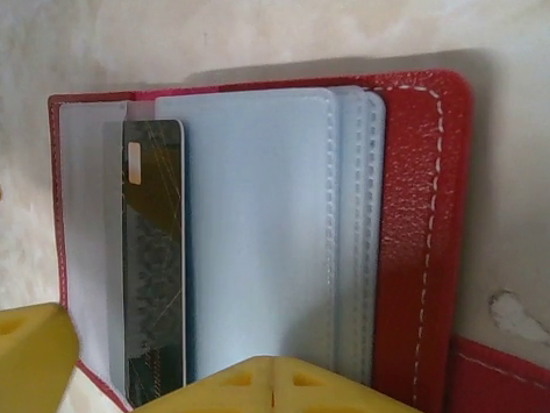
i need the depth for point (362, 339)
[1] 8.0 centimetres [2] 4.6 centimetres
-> 1
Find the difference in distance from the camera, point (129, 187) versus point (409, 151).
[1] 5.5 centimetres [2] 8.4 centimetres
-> 1
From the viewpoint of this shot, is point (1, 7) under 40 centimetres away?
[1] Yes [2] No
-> 1
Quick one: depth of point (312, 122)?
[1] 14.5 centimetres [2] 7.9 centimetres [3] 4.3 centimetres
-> 2
